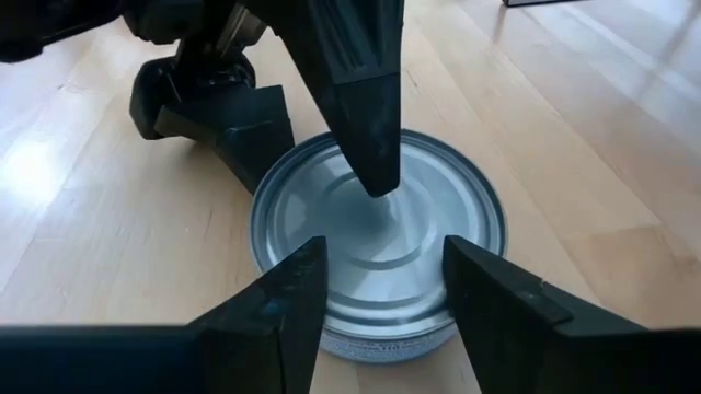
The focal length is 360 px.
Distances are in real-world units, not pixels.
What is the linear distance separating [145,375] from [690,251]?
0.524 feet

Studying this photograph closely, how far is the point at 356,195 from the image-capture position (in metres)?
0.135

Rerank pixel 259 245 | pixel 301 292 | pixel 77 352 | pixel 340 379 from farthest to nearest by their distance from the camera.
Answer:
pixel 259 245
pixel 340 379
pixel 301 292
pixel 77 352

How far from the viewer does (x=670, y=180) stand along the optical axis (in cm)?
14.3

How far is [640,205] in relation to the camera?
5.38 inches

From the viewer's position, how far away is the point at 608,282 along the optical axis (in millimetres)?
114

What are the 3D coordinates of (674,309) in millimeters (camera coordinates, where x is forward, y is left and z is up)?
(108, -100, -34)

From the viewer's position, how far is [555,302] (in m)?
0.064

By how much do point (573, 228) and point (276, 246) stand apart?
11.0 cm

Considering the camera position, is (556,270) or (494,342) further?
(556,270)

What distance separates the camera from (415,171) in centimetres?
13.8

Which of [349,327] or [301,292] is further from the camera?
[349,327]

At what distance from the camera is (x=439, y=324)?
10.7 centimetres

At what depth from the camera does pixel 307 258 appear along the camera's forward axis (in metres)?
0.087

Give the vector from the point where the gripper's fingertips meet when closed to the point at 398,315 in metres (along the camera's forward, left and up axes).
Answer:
(0.001, -0.005, -0.018)

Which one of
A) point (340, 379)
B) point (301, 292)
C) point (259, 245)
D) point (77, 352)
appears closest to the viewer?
point (77, 352)

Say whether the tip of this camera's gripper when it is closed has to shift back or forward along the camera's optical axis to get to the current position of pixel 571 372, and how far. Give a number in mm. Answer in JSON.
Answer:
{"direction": "back", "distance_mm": 57}

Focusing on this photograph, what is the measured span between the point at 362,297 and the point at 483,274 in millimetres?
46

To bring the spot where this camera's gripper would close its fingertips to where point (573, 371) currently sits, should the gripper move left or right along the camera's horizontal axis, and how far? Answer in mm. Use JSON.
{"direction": "right", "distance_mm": 23}

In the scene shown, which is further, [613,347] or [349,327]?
[349,327]

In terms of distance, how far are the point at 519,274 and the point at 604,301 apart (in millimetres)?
58

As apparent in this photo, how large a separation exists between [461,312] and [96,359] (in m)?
0.079

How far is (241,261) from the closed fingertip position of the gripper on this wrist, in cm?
5.7

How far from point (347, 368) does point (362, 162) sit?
6.4cm

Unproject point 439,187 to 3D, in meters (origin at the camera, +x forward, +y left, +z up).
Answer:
(0.132, -0.034, 0.004)

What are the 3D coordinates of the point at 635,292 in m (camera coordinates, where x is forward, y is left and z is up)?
(0.112, -0.092, -0.030)

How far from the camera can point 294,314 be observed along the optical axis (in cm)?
6.8
